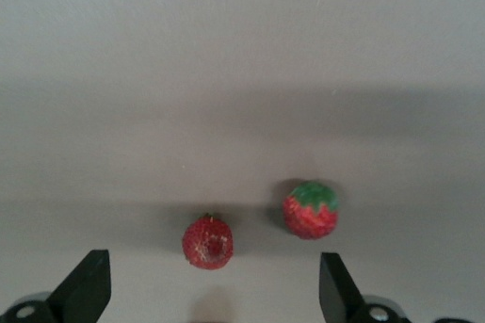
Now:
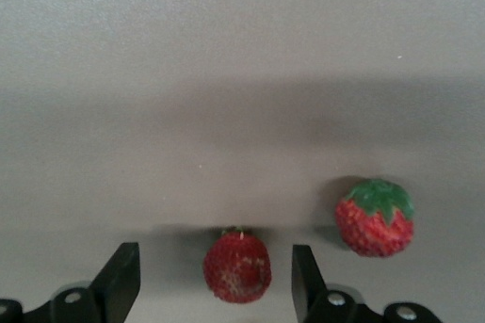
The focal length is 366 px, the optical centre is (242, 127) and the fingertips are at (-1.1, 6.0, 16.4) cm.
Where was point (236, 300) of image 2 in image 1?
[205, 266]
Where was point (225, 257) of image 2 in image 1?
[198, 234]
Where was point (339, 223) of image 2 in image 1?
[284, 212]
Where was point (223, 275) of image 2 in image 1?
[196, 247]
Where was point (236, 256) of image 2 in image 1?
[206, 234]
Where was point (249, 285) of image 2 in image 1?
[214, 254]
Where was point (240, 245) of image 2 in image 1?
[210, 226]
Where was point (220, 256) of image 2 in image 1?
[194, 234]
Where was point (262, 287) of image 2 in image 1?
[224, 257]
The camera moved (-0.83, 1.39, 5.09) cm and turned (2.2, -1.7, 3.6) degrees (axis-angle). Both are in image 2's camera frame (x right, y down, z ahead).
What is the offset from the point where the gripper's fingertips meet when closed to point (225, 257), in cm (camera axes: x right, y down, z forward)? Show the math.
In image 1: (198, 234)
Lens distortion: small
With the camera's turn undone = (198, 234) rotated by (-2.2, 1.7, -3.6) degrees = (216, 251)
Disparity in x = 216 - 225 = -9 px, too small to triangulate
Depth ≈ 15.7 cm
Right of the camera = (x - centre x) · depth / focal length = (225 - 242) · 15.7 / 366 = -0.7 cm
Down from the camera = (y - centre y) · depth / focal length = (257 - 127) · 15.7 / 366 = 5.6 cm
From the fingertips = (right, down, depth) - fingertips = (-0.7, 5.6, 15.7) - (-1.1, 6.0, 16.4) = (0.4, -0.4, -0.7) cm
Would closing now pinch that exact spot? yes
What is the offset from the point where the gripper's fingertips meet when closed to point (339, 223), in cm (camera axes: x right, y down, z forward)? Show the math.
In image 1: (284, 212)
Lens distortion: small
With the camera's turn undone = (284, 212) rotated by (-2.2, 1.7, -3.6) degrees = (301, 224)
Disparity in x = 301 - 339 = -38 px
Pixels from centre = 301 - 242 = 59 px
Depth = (focal length · move right - pixels from centre · move ahead) / disparity = (366 · (-0.83) - 59 · 5.09) / (-38) = (-303.78 - 300.31) / (-38) = -604.09 / (-38) = 15.9 cm
Right of the camera = (x - centre x) · depth / focal length = (339 - 242) · 15.9 / 366 = 4.2 cm
Down from the camera = (y - centre y) · depth / focal length = (223 - 127) · 15.9 / 366 = 4.2 cm
From the fingertips = (right, down, depth) - fingertips = (4.2, 4.2, 15.9) - (-1.1, 6.0, 16.4) = (5.3, -1.8, -0.5) cm
Would closing now pinch that exact spot? no
